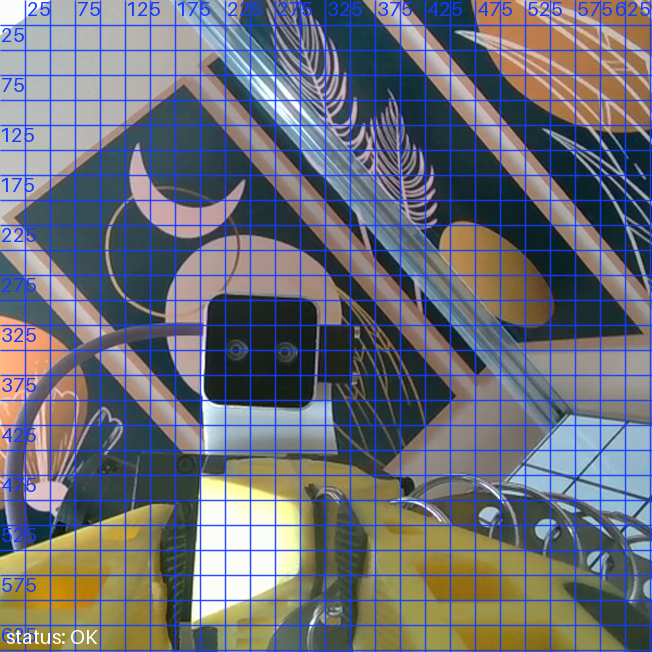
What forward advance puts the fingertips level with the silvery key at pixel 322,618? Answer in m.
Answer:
0.006 meters
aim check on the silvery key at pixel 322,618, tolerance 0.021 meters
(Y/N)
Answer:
N
